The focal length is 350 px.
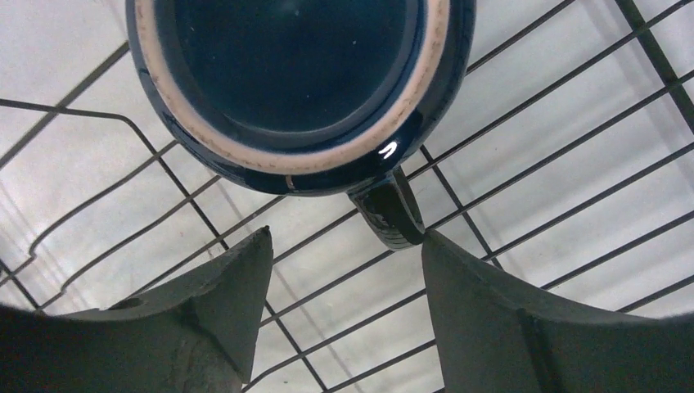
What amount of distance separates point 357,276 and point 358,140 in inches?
4.52

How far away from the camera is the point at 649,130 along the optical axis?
0.540 feet

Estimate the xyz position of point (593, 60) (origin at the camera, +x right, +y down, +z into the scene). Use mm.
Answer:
(115, -64, 164)

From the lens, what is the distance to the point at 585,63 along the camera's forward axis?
0.542 ft

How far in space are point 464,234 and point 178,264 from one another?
0.17 meters

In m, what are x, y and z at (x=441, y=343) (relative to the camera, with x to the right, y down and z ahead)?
(0.031, 0.050, 0.119)

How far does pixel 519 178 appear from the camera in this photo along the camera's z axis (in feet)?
0.57

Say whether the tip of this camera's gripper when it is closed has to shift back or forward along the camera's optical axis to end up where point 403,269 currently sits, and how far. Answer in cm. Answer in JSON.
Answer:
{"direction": "forward", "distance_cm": 4.0}

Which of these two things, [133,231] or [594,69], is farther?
[133,231]

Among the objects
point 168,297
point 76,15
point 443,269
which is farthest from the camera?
point 76,15

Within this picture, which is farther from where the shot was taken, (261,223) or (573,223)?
(261,223)

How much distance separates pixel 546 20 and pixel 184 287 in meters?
0.19

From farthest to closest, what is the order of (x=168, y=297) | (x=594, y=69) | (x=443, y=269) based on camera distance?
(x=594, y=69)
(x=443, y=269)
(x=168, y=297)

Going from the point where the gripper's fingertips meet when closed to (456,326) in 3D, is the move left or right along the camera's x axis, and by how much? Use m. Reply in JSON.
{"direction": "right", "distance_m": 0.032}

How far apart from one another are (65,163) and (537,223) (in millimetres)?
279

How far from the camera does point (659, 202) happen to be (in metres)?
0.17

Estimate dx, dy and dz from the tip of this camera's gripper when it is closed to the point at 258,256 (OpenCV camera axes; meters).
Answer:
(-0.031, 0.004, -0.025)

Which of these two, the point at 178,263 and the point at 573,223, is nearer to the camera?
the point at 573,223

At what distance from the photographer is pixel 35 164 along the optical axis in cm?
22.3

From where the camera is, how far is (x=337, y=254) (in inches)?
7.67

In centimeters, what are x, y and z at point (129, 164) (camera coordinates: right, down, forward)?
(-13.4, -1.9, 21.2)

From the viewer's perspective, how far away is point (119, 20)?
0.20 metres

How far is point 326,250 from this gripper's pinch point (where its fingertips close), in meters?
0.05

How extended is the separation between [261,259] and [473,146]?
11.7 cm

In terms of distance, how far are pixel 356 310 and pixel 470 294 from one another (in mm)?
118

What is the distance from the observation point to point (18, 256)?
236mm

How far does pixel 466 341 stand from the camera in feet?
0.31
